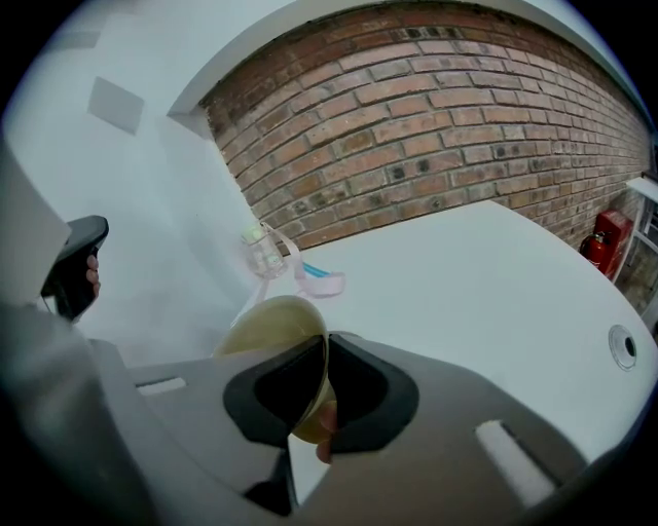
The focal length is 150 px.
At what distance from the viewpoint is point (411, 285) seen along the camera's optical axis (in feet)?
0.825

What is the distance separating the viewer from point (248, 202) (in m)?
0.519

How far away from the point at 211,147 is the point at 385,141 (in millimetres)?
575

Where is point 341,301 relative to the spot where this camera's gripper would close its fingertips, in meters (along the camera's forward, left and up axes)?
(0.180, -0.034, -0.025)

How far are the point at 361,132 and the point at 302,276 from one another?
43.0 centimetres

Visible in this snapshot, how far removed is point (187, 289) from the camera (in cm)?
40.5

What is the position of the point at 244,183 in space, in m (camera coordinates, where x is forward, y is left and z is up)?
(0.480, 0.297, 0.274)

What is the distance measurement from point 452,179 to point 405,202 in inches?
6.56

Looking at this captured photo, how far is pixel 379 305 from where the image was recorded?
244 mm

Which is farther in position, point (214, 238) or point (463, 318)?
point (214, 238)

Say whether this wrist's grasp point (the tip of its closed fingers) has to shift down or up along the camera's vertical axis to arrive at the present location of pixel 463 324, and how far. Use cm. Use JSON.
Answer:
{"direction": "down", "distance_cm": 3.1}

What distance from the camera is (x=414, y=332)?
18.3 cm

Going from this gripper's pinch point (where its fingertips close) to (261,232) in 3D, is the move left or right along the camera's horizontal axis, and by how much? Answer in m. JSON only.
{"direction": "left", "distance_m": 0.180}

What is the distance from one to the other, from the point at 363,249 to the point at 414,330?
26.6cm

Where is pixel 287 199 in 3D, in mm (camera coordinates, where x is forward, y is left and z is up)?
(491, 135, 203)

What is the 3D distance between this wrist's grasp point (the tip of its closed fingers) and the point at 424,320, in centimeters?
16.9

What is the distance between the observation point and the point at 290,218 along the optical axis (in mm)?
525

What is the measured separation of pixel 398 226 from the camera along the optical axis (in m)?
0.442

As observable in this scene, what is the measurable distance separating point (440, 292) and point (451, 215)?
0.307 meters

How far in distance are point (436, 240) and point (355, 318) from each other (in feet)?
0.863

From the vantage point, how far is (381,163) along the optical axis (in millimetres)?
384

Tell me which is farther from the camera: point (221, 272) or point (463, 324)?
point (221, 272)

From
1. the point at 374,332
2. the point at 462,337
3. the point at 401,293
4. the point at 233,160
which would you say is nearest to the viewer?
the point at 462,337

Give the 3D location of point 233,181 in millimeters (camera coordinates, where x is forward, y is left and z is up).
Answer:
(475, 338, 286)

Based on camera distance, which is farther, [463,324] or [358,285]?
[358,285]

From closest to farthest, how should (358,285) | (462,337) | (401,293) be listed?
(462,337), (401,293), (358,285)

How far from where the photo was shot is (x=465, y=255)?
246 mm
